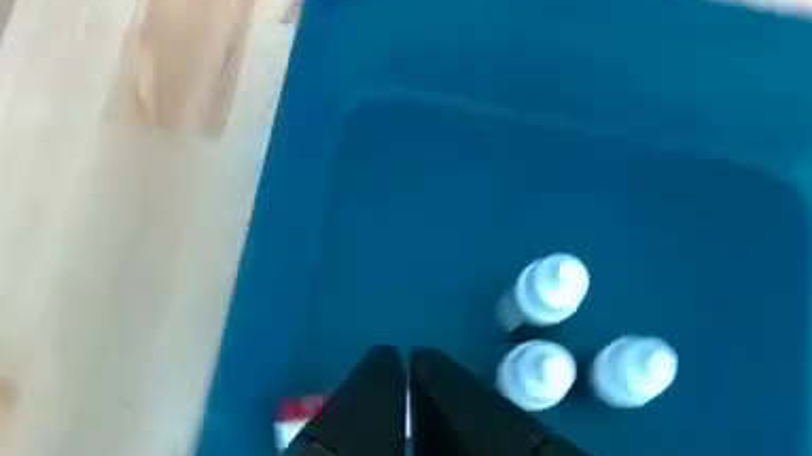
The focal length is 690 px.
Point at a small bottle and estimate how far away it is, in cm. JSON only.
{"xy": [637, 361], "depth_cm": 19.1}
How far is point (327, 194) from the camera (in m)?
0.232
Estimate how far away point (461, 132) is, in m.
0.238
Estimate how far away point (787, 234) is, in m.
0.231
